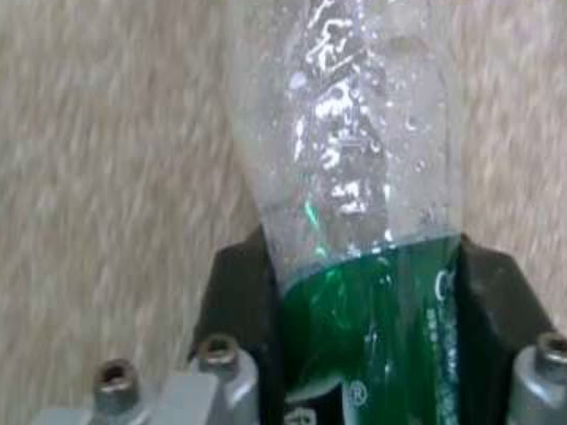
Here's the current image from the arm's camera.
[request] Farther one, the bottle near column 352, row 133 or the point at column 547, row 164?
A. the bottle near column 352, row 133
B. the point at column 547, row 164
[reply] B
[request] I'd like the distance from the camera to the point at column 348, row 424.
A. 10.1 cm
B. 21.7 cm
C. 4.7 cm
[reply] A
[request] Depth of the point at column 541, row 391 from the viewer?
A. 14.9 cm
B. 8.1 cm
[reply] B
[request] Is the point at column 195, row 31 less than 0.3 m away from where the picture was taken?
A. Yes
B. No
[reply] A
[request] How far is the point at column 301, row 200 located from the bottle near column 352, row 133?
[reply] 1.6 cm
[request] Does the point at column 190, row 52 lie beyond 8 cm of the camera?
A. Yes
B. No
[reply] A
